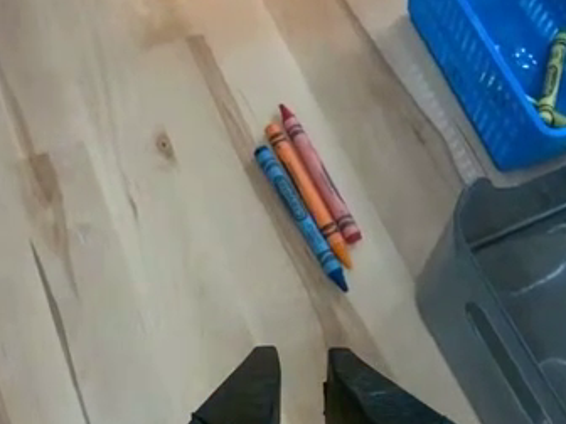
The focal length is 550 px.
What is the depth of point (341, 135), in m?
0.309
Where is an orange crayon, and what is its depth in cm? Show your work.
Location: (275, 137)
Edges: (269, 124), (351, 266)
Size in pixels = sqrt((351 - 269)^2 + (266 - 124)^2) = 164 px
Real size: about 9.1 cm
Distance from the camera = focal length * real size / size in pixels = 550 * 9.1 / 164 = 30.5 cm
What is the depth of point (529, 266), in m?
0.285
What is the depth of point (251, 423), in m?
0.073
